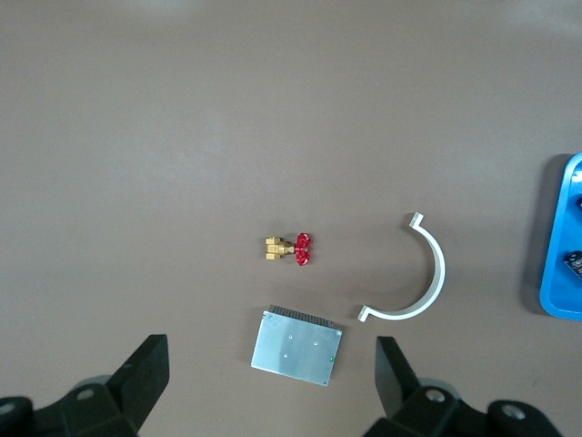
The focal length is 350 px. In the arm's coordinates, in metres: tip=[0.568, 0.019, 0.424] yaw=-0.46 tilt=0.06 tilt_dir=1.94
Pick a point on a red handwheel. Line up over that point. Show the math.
Red handwheel: pixel (304, 248)
Going straight down, the gripper lands at: (299, 250)
Error right in the image: about 0.008 m
Error up in the image: about 0.002 m
Image right, in the arm's axes = (cos(yaw), sin(yaw)) = (cos(-0.46), sin(-0.46)) = (0.896, -0.444)
Image up, in the arm's axes = (-sin(yaw), cos(yaw)) = (0.444, 0.896)
Move = error right * image right + error up * image up = 0.008 * (0.896, -0.444) + 0.002 * (0.444, 0.896) = (0.008, -0.002) m
Goal = tip + move = (0.568, 0.019) + (0.008, -0.002) = (0.576, 0.017) m
Distance to move = sqrt(0.008^2 + (-0.002)^2) = 0.008 m
Lined up before moving (within 0.02 m)? 0.008 < 0.02, so yes
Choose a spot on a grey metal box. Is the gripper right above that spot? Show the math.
Grey metal box: pixel (296, 346)
Going straight down, the gripper lands at: (299, 250)
Error right in the image: about -0.008 m
Error up in the image: about -0.156 m
Image right, in the arm's axes = (cos(yaw), sin(yaw)) = (cos(-0.46), sin(-0.46)) = (0.896, -0.444)
Image up, in the arm's axes = (-sin(yaw), cos(yaw)) = (0.444, 0.896)
Move = error right * image right + error up * image up = -0.008 * (0.896, -0.444) + (-0.156) * (0.444, 0.896) = (-0.076, -0.136) m
Goal = tip + move = (0.568, 0.019) + (-0.076, -0.136) = (0.492, -0.117) m
Distance to move = sqrt((-0.076)^2 + (-0.136)^2) = 0.156 m
Lined up (within 0.02 m)? 0.156 >= 0.02, so no
